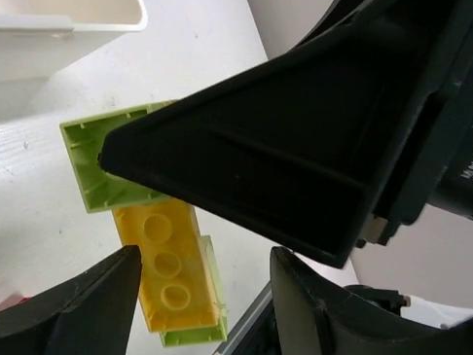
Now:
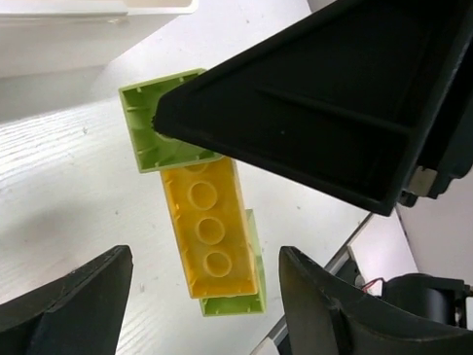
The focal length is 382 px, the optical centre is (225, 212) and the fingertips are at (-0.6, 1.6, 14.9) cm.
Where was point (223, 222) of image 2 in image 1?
[179, 255]
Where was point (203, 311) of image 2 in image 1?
[163, 343]
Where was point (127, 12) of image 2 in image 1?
[73, 28]
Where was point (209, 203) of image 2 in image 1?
[164, 237]
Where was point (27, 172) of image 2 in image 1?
out of view
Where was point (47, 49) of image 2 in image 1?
out of view
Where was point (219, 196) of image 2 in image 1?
[174, 230]
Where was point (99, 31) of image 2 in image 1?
[42, 45]
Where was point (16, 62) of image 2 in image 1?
out of view
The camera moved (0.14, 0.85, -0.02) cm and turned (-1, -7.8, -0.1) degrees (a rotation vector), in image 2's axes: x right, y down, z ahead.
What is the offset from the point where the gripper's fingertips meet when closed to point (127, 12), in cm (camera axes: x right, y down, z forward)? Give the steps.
Match in image 1: (73, 28)
Lens distortion: small
With the camera's turn undone = (73, 28) rotated by (1, 7.8, 0.1) degrees = (130, 28)
Disparity in y = 28 − 12 = 16 px
Pixels from centre = 28 − 212 = -184 px
Depth = (focal length × move down − pixels from centre × move ahead) / disparity = (382 × 0.85 − (-184) × (-0.02)) / 16 = (324.7 − 3.68) / 16 = 321.02 / 16 = 20.1 cm
Right of the camera ≈ -5.2 cm
Down from the camera ≈ -10.7 cm
From the fingertips = (right, down, depth) − fingertips = (-5.2, -10.7, 20.1) − (-0.6, 1.6, 14.9) = (-4.6, -12.3, 5.2) cm
Between the fingers? no
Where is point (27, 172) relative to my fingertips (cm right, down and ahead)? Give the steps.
Match in image 1: out of view, so can't triangulate
Depth by eye ≈ 24.3 cm
Right of the camera = (x − centre x) × depth / focal length = (27 − 225) × 24.3 / 382 = -12.6 cm
Down from the camera = (y − centre y) × depth / focal length = (172 − 212) × 24.3 / 382 = -2.5 cm
From the fingertips = (right, down, depth) − fingertips = (-12.6, -2.5, 24.3) − (-0.6, 1.6, 14.9) = (-12.0, -4.1, 9.4) cm
Between the fingers? no
